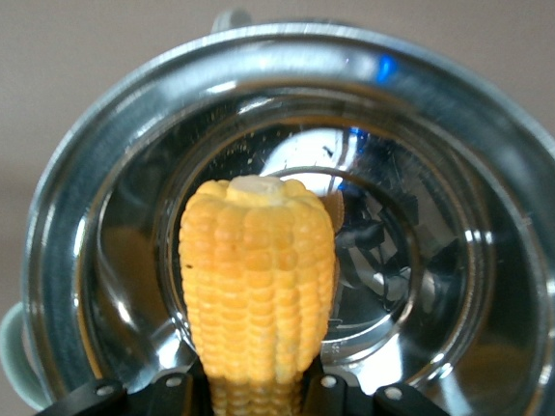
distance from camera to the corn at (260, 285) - 104 millimeters
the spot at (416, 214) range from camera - 220 millimeters
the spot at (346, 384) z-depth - 115 millimeters
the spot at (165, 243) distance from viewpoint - 206 millimeters
